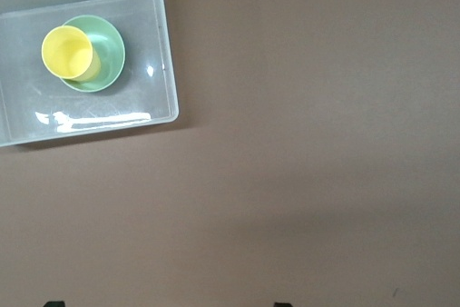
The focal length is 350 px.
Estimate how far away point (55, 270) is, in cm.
64.5
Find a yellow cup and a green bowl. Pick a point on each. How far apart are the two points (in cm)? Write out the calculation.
Yellow cup: at (68, 53), depth ≈ 52.9 cm
Green bowl: at (104, 36), depth ≈ 59.5 cm
Difference in the image plane ≈ 6.6 cm
Depth difference = 59.5 - 52.9 = 6.6 cm
Total distance = √(difference in the image plane² + depth difference²) = √(6.6² + 6.6²) = 9.3 cm
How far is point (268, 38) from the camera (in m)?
0.605
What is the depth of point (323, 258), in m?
0.647
